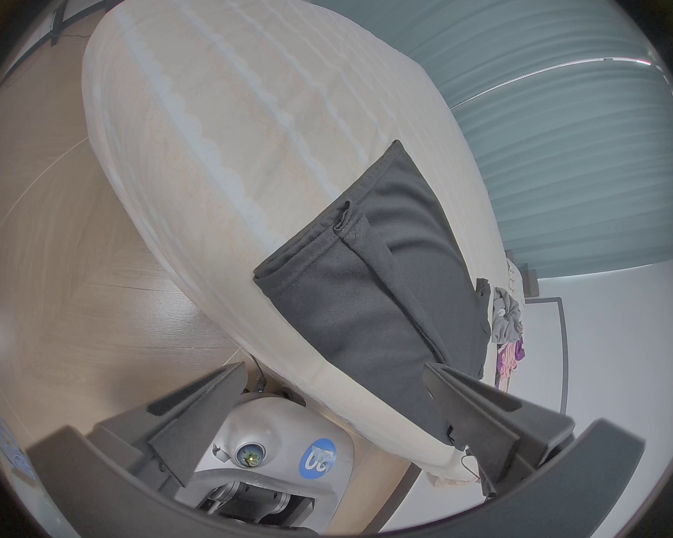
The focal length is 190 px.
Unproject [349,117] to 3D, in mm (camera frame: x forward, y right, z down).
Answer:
(201, 17, -187)

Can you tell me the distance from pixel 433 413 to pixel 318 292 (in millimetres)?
277

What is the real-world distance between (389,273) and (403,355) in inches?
3.66

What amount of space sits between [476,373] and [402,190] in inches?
19.98

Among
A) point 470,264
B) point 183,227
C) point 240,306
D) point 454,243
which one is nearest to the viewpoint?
point 183,227

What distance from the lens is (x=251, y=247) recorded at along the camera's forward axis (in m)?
0.123

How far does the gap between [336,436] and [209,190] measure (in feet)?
1.487

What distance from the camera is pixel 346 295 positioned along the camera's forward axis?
0.517 feet

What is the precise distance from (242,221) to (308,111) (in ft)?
0.446

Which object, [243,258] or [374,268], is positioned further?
[374,268]

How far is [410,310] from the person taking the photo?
0.207 metres

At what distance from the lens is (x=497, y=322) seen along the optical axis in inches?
21.66

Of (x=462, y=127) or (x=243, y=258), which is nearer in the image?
(x=243, y=258)

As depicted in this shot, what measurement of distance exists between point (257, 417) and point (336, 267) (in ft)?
0.952

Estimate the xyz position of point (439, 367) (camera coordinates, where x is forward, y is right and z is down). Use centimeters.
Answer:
(8.0, 5.0, 4.7)

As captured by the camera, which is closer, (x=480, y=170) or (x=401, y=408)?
(x=401, y=408)

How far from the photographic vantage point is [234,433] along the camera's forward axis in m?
0.214

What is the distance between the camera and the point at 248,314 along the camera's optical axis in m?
0.133

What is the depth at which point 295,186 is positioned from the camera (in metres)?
0.145

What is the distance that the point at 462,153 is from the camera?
0.683 meters

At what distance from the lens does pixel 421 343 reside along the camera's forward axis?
0.722 ft

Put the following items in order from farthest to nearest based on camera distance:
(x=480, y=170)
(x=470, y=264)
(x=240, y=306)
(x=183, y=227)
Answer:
(x=480, y=170) → (x=470, y=264) → (x=240, y=306) → (x=183, y=227)

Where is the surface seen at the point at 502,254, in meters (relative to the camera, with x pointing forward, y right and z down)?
(1.028, 1.093, -0.105)
